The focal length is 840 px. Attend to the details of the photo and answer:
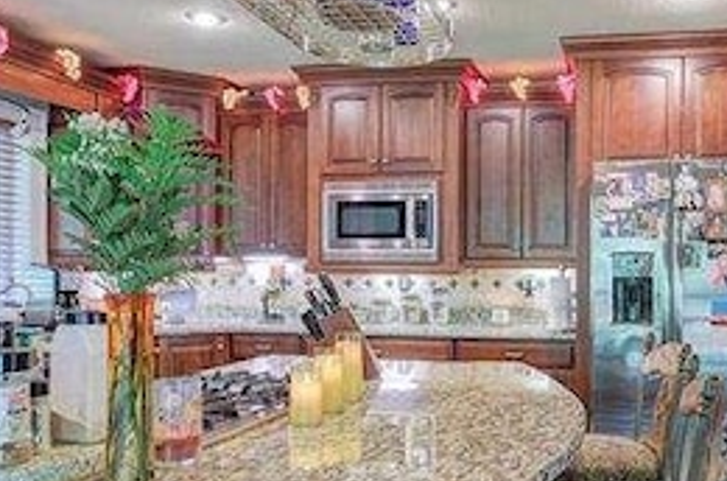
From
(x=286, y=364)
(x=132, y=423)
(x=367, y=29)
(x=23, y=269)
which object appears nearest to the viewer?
(x=132, y=423)

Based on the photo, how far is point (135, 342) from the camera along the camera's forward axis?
1197mm

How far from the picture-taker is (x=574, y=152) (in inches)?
185

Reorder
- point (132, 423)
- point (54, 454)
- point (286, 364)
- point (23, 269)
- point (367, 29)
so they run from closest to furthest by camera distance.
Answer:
point (132, 423)
point (54, 454)
point (367, 29)
point (286, 364)
point (23, 269)

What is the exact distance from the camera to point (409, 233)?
5.00 m

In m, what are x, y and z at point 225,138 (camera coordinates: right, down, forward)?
(-0.87, -0.66, 5.73)

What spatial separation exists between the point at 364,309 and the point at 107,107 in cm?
200

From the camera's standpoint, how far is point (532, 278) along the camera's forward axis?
17.3 ft

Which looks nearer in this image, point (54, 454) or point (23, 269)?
point (54, 454)

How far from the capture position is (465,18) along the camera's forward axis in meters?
4.04

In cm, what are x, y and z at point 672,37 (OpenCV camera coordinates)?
(157, -102, 408)

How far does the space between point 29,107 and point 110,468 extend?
14.2 ft

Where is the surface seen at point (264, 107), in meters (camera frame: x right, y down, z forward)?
(-0.61, -0.86, 5.68)

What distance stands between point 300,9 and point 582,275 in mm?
2510

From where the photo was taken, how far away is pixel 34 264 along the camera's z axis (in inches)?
204

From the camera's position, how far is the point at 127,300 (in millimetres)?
1195

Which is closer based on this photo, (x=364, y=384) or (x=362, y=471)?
(x=362, y=471)

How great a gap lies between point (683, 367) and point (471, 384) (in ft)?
2.22

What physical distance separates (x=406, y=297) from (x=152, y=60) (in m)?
2.11

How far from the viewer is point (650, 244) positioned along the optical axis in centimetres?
402

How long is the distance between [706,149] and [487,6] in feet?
4.32

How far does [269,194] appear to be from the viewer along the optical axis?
563 cm

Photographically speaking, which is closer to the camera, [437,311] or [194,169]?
[194,169]
